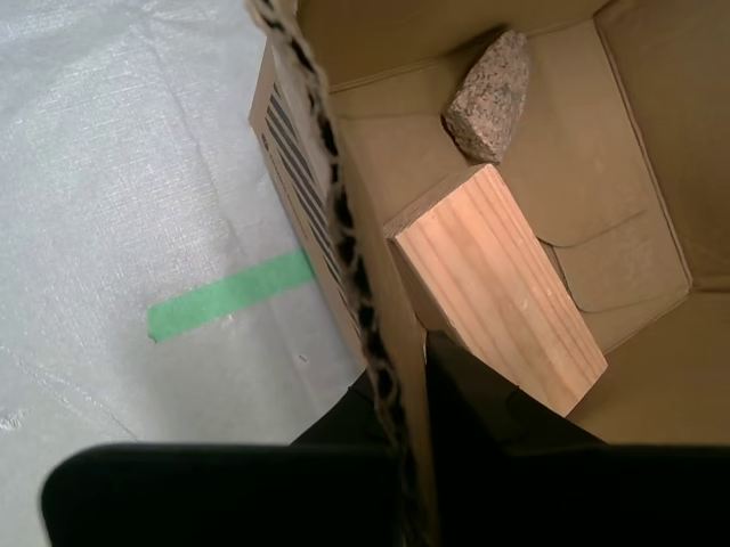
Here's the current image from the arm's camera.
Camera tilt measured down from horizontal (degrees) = 77 degrees
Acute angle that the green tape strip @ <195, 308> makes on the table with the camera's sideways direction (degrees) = 23 degrees
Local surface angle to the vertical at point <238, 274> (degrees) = 90 degrees
